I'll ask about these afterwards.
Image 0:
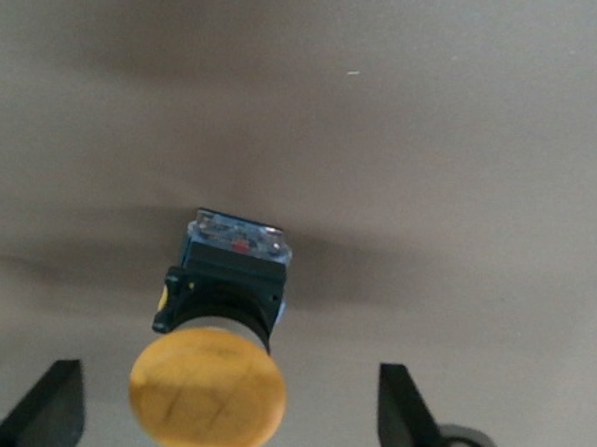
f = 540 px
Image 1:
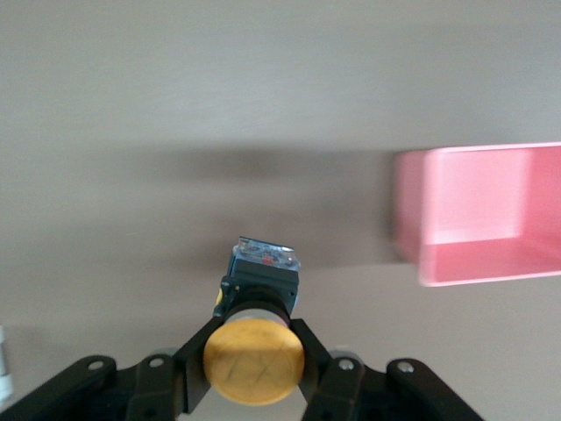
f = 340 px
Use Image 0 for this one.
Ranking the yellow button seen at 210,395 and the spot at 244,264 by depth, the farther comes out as the spot at 244,264.
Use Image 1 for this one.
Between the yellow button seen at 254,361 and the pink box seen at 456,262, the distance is twenty-four centimetres.
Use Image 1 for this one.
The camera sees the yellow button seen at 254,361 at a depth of twelve centimetres.
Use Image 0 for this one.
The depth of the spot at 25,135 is seventeen centimetres.
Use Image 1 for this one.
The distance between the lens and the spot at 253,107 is twenty-nine centimetres.
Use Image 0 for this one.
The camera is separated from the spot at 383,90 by eighteen centimetres.
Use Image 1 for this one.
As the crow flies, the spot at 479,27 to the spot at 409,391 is thirty-three centimetres.
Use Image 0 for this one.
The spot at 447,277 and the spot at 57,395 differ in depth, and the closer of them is the spot at 57,395.
